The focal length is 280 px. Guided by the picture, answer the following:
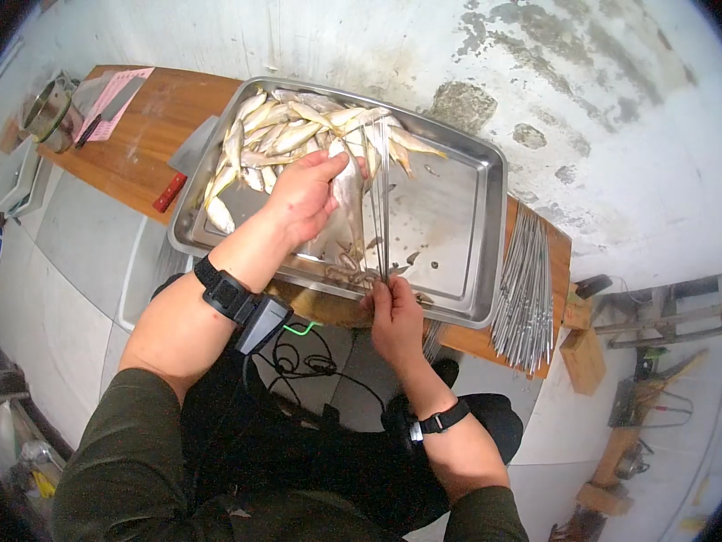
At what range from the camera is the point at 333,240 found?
471mm

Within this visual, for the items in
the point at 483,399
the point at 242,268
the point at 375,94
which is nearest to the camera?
the point at 242,268

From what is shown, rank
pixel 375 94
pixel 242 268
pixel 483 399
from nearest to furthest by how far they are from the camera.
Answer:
pixel 242 268, pixel 483 399, pixel 375 94

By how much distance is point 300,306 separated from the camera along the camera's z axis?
446mm

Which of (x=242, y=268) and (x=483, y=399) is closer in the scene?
(x=242, y=268)

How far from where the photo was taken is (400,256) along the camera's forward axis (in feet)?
1.61

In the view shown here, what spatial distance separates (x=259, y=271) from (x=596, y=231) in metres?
0.85

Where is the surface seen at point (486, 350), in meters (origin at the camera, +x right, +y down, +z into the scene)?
(0.281, 0.177, 0.558)

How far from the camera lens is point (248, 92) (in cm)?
46.1

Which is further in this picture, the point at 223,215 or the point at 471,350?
the point at 471,350

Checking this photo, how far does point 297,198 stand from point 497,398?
0.47m

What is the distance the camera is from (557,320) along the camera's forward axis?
2.007ft

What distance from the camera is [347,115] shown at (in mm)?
488

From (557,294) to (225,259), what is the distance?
2.529ft

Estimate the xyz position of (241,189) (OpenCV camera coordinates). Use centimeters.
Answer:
(-22.8, -15.6, 47.8)

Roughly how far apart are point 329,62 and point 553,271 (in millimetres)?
762

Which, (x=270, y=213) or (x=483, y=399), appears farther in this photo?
(x=483, y=399)

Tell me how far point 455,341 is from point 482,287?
0.14m

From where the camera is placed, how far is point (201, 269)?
25.0cm

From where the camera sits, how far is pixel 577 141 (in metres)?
0.38

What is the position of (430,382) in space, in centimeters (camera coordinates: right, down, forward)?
(8.6, 13.9, 32.0)

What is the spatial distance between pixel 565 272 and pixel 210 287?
33.20 inches

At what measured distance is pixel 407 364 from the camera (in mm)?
330
